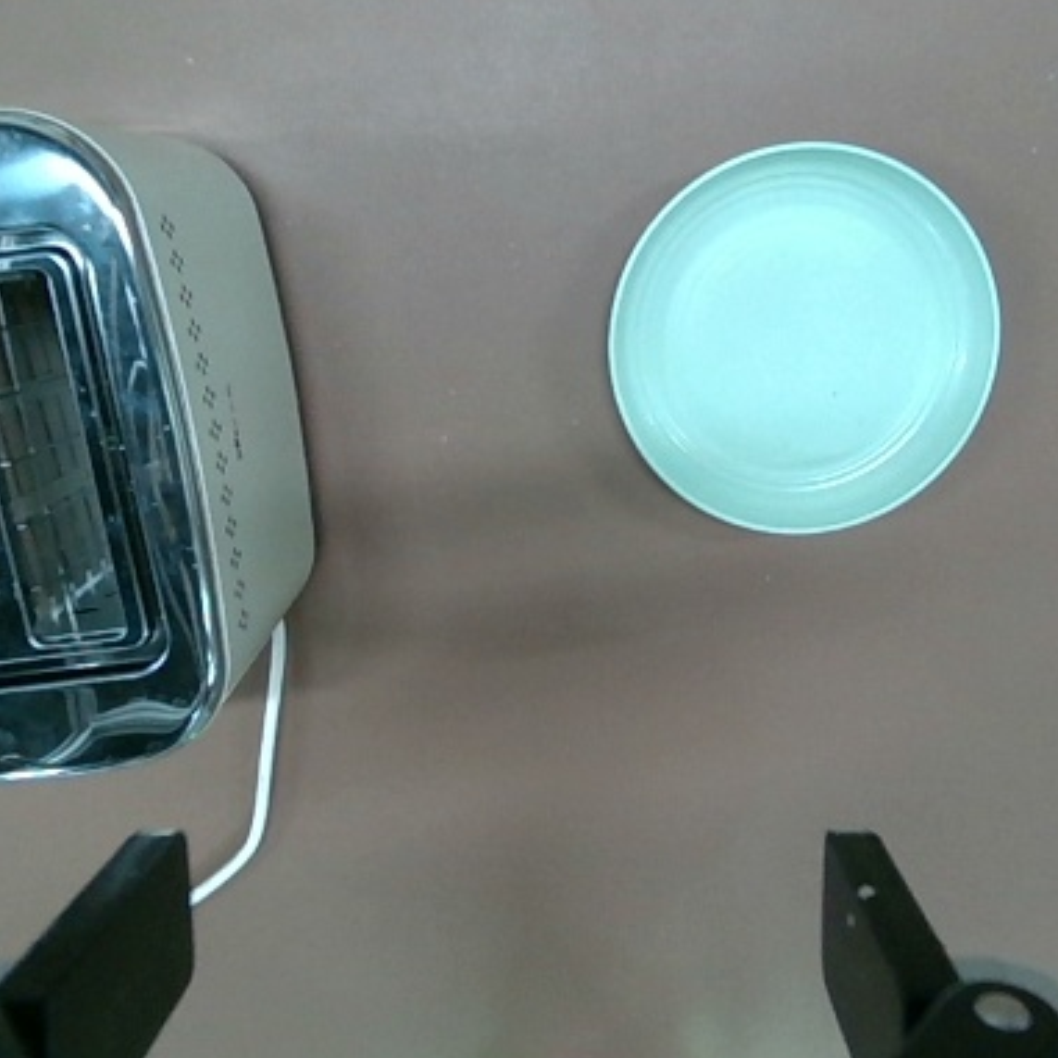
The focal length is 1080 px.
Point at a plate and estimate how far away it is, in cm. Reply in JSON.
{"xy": [806, 309], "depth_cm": 55.9}
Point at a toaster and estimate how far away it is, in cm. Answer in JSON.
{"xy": [9, 354], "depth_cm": 39.2}
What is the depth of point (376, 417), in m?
0.57
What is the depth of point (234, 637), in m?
0.43
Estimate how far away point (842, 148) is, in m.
0.53
